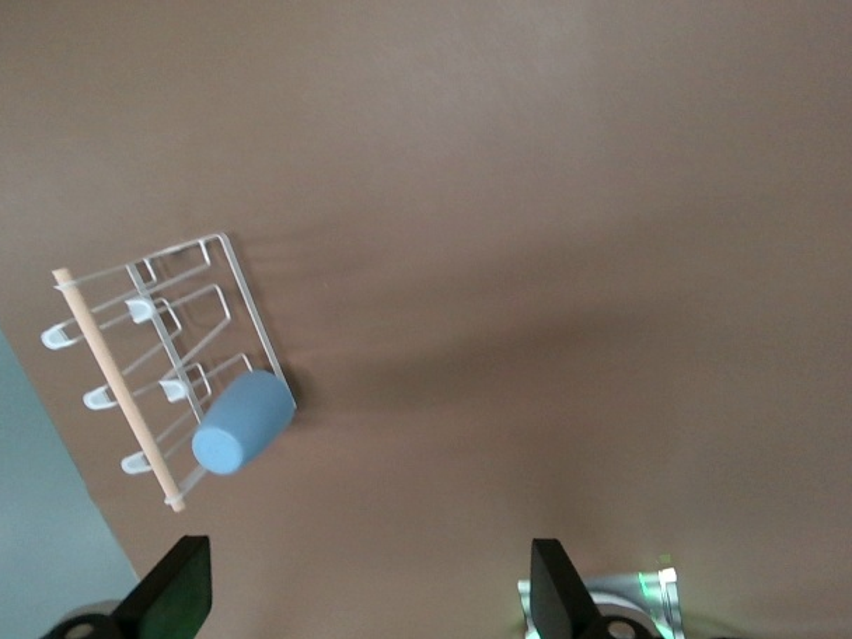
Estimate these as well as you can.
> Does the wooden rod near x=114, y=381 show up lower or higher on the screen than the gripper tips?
Higher.
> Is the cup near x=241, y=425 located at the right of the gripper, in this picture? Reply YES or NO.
NO.
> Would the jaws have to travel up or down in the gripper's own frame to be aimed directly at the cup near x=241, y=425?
Down.
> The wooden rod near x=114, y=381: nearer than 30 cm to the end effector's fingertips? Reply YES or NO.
NO.
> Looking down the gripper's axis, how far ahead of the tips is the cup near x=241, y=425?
37 cm.
